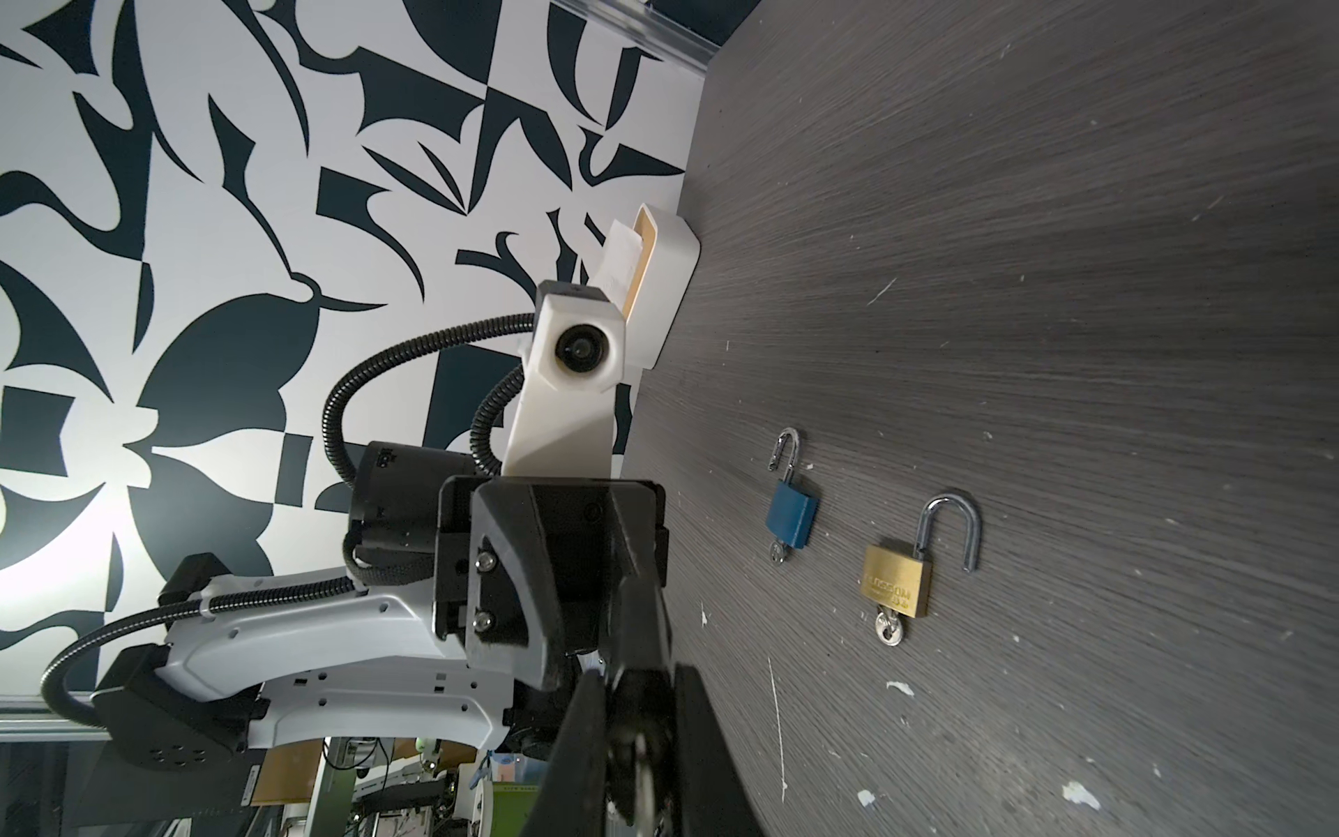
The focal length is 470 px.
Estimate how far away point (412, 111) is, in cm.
62.3
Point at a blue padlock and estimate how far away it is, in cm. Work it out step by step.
Location: (792, 510)
Endpoints: (791, 548), (794, 428)
Span in the image = √((794 − 791)² + (548 − 428)²) = 120 px
Physical span ≈ 8.0 cm
Distance from the camera = focal length × physical span ÷ span in the image = 470 × 8.0 ÷ 120 = 31.3 cm
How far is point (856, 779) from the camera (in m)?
0.255
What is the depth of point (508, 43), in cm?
64.6
